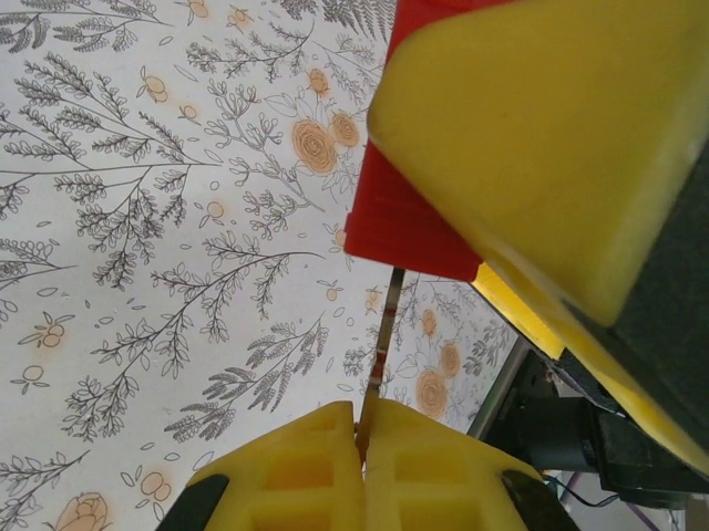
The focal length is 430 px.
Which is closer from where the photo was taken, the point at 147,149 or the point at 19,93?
the point at 19,93

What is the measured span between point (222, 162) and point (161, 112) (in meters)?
0.04

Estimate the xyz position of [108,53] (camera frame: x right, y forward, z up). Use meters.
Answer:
(-0.120, 0.204, 0.102)

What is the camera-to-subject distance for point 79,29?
197 millimetres

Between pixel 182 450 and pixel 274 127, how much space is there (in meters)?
0.19

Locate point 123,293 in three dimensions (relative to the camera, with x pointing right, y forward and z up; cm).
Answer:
(-10.2, 18.6, -1.2)

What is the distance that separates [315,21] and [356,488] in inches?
13.65

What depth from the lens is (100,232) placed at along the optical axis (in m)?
0.18

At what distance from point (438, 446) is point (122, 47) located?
0.769ft

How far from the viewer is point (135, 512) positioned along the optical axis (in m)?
0.17

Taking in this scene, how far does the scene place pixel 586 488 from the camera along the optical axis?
48.3cm

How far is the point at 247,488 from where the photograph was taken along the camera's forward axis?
6.1 cm

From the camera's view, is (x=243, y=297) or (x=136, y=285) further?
(x=243, y=297)

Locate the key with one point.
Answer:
[382,331]

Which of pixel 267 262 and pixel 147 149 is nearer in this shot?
pixel 147 149

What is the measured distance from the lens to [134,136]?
205 millimetres

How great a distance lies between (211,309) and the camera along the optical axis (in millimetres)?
213

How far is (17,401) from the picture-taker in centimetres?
15.2
